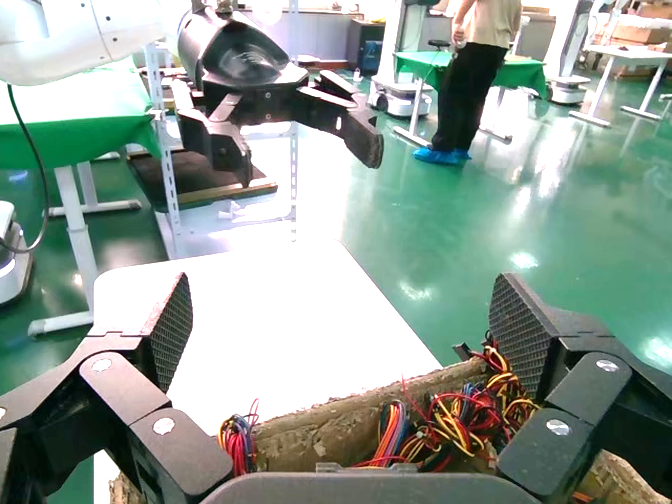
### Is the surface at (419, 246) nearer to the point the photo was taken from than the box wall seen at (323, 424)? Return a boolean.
false

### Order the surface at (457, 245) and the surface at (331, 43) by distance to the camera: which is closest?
the surface at (457, 245)

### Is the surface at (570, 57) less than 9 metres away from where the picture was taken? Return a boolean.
true

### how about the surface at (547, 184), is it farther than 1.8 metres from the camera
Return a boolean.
true

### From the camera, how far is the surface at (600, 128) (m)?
4.02 metres

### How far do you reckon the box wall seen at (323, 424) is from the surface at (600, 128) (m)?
4.43 metres

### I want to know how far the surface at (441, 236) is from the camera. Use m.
2.39 metres

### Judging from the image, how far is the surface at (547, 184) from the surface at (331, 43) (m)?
2.79 metres

